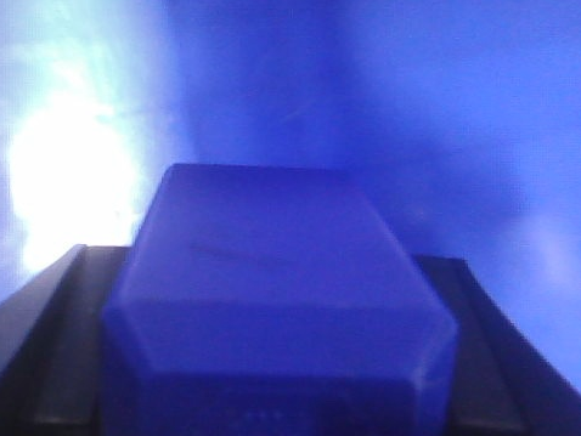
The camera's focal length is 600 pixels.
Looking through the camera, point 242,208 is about 10.2 centimeters away.
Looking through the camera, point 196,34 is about 18.9 centimeters away.
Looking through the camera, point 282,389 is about 6.7 centimeters away.
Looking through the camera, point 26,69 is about 18.0 centimeters away.
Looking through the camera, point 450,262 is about 11.0 centimeters away.
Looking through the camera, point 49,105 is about 18.1 centimeters away.
